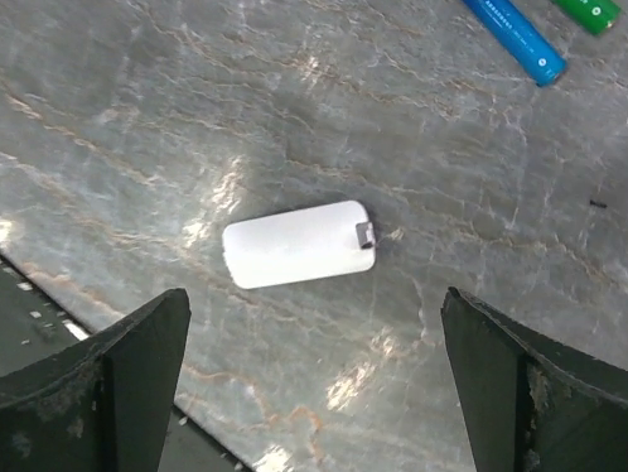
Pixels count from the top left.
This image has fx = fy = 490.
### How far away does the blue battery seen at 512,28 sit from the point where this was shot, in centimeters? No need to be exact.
16 cm

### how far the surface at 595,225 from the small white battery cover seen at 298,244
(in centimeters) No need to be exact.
11 cm

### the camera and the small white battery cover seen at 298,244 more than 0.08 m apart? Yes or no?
yes

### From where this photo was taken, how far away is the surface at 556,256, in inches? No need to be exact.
7 in

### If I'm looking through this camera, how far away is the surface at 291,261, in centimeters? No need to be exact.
19 cm

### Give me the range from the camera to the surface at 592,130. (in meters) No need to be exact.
0.17 m

